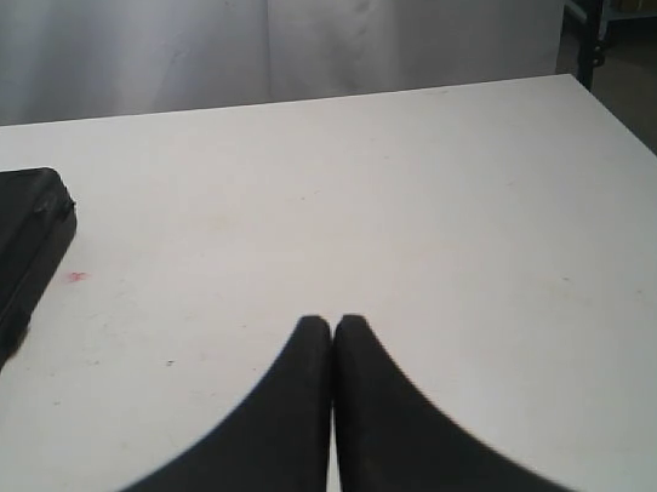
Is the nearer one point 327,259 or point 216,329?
point 216,329

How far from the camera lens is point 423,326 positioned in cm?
37.5

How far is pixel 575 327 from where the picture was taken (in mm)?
368

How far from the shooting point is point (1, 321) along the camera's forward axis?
0.36 m

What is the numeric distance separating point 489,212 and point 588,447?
20.9 centimetres

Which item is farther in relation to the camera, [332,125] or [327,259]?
[332,125]

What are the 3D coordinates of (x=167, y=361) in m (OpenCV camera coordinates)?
(-0.097, 0.070, 0.364)

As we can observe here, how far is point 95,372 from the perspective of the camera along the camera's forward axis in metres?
0.36

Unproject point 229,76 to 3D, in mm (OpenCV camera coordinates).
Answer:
(-137, -235, 823)

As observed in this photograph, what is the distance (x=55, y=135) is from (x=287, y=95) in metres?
0.32

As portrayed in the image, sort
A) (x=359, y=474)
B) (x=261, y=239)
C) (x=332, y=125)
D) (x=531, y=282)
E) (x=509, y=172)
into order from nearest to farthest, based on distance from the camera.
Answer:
(x=359, y=474), (x=531, y=282), (x=261, y=239), (x=509, y=172), (x=332, y=125)

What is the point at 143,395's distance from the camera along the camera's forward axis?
1.132 ft

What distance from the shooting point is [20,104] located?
86.1 cm

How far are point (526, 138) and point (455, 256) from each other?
0.20 meters

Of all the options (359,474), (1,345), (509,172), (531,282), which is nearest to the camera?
(359,474)

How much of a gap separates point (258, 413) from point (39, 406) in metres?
0.31

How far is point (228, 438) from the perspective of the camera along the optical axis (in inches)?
2.87

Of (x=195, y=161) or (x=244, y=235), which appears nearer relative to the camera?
(x=244, y=235)

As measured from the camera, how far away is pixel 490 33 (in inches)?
32.82

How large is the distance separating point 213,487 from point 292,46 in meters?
0.80

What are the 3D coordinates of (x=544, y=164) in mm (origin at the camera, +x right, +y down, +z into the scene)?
(189, -72, 524)

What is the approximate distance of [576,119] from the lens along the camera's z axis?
59.1cm

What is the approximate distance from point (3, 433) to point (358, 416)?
1.043ft
